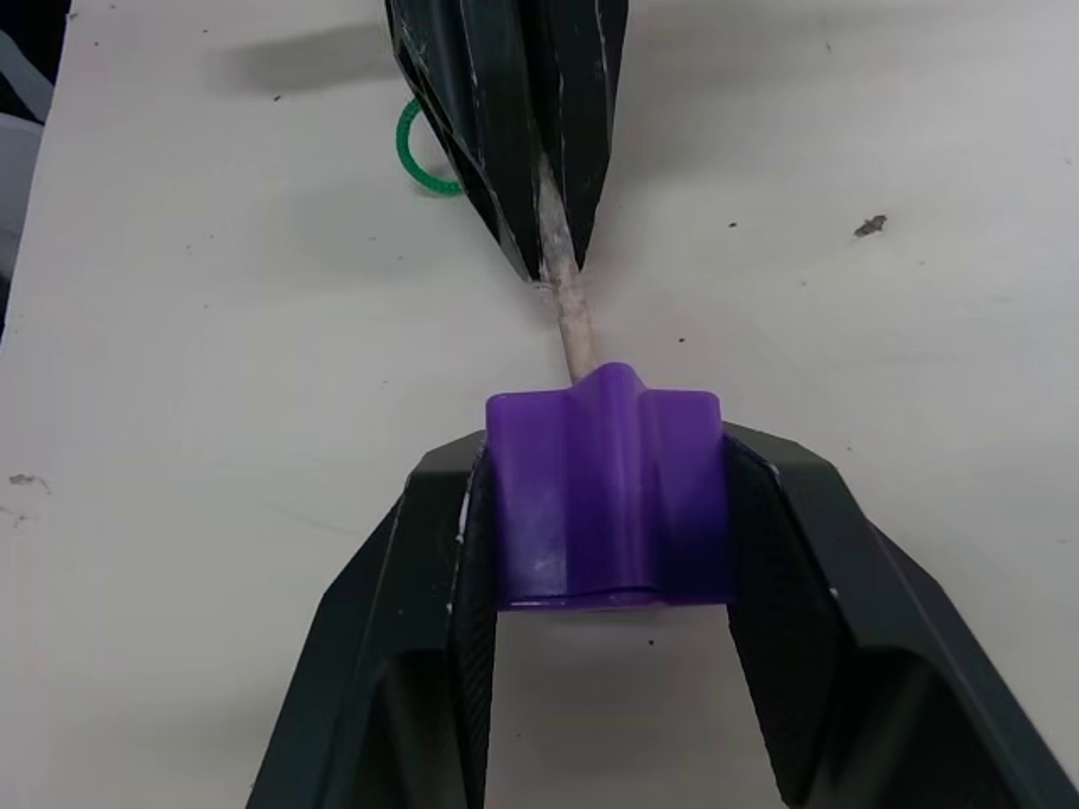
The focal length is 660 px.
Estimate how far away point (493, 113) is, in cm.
9.5
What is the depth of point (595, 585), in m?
0.077
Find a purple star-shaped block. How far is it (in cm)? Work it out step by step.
Location: (607, 489)
Endpoints: (601, 367), (614, 607)
Size in the image = √((614 − 601)² + (607 − 367)²) = 240 px
Actual size ≈ 2.9 cm
Depth = focal length × actual size ÷ size in the image = 660 × 2.9 ÷ 240 = 8.0 cm
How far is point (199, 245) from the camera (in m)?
0.130
